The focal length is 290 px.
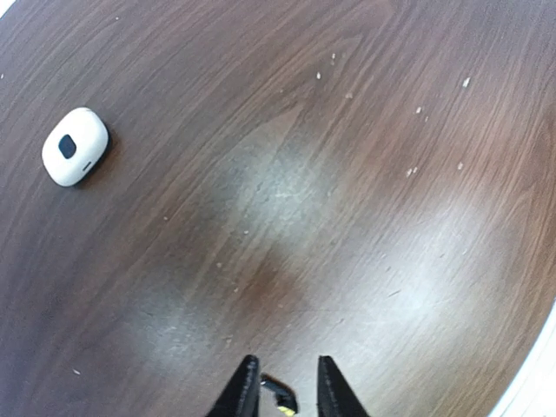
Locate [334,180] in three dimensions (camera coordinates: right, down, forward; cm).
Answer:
(3.1, -2.3, 17.9)

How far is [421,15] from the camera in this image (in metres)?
0.197

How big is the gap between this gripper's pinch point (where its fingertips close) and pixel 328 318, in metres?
0.082

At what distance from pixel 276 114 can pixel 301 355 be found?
15.4 centimetres

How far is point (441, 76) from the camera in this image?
0.623 ft

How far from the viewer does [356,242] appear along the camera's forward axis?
17.5 cm

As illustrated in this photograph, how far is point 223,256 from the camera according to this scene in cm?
17.3

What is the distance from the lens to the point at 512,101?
191mm

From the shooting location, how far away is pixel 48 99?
182 mm

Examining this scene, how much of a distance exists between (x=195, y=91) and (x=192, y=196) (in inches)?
2.94

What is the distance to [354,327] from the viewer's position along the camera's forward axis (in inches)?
6.69

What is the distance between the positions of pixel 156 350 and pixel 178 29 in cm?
23.7

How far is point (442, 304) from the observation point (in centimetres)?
17.2

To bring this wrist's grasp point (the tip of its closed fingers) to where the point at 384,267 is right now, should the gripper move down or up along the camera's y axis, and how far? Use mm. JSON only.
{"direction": "up", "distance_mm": 22}

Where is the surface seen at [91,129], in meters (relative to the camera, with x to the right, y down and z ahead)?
(-0.129, -0.058, 0.160)

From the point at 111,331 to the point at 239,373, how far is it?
0.457 ft

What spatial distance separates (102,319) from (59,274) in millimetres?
48

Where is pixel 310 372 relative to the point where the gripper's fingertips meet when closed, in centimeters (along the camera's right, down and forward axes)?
(1.5, 4.4, 7.3)

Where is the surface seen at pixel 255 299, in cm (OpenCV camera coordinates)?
(-1.8, 4.9, 17.1)

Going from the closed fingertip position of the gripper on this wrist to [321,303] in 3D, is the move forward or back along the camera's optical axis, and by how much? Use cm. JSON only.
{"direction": "forward", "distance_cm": 7.8}

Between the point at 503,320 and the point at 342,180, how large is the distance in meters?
0.165

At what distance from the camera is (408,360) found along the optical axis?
0.168 metres
